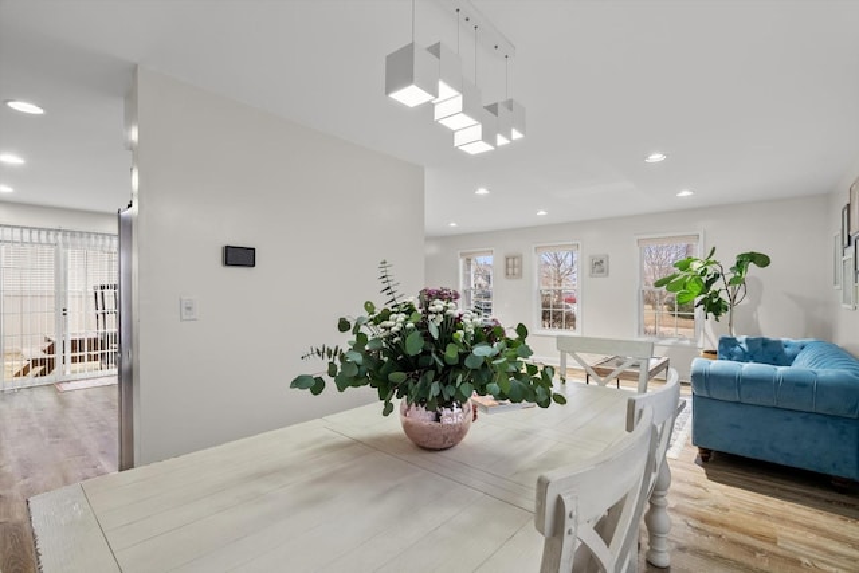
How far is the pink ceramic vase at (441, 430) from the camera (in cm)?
119.0
